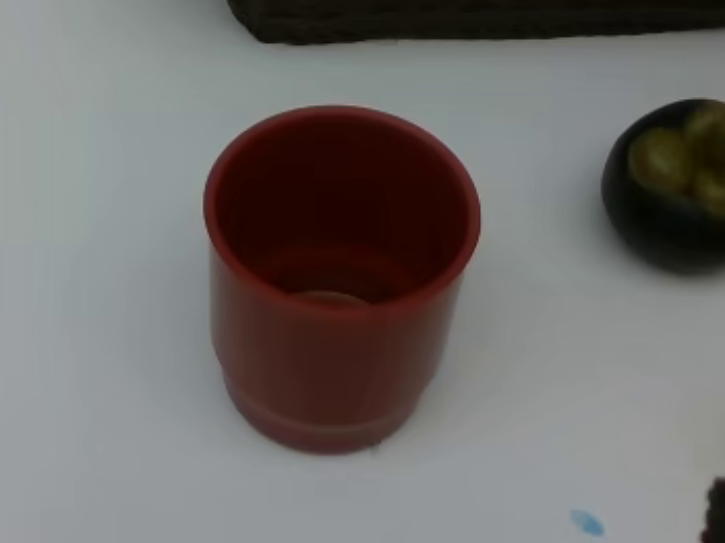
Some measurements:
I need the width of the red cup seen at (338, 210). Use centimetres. 7.0 centimeters
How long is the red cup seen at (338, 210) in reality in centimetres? 11.0 centimeters
